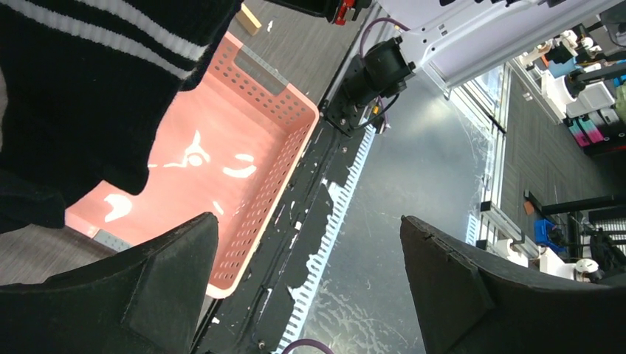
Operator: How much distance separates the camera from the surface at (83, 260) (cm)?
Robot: 34.1 cm
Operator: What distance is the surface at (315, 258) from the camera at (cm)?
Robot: 50.3 cm
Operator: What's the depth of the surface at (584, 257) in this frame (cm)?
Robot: 343.9 cm
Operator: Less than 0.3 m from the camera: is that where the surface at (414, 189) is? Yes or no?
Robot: No
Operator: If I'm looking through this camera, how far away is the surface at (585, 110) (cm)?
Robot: 401.3 cm
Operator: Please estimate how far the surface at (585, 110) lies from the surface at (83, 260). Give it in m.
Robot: 5.310 m
